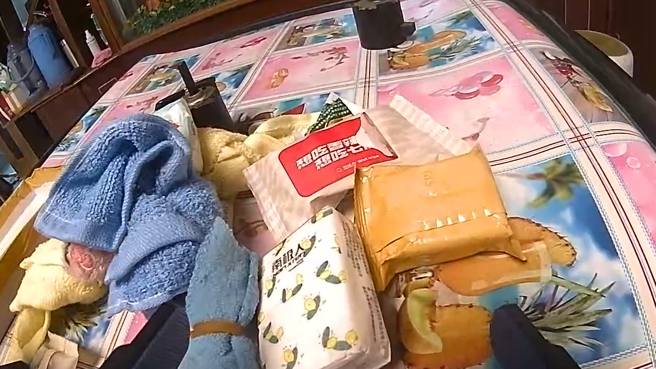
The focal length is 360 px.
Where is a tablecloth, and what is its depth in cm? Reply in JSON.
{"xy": [636, 216], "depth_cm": 14.2}
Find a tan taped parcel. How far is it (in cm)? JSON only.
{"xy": [432, 216], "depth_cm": 16.0}
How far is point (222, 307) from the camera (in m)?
0.14
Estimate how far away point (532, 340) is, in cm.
8.0
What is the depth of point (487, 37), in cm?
32.3
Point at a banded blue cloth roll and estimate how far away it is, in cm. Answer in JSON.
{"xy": [221, 321], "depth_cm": 14.3}
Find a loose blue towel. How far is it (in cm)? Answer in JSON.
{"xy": [134, 192], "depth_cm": 16.1}
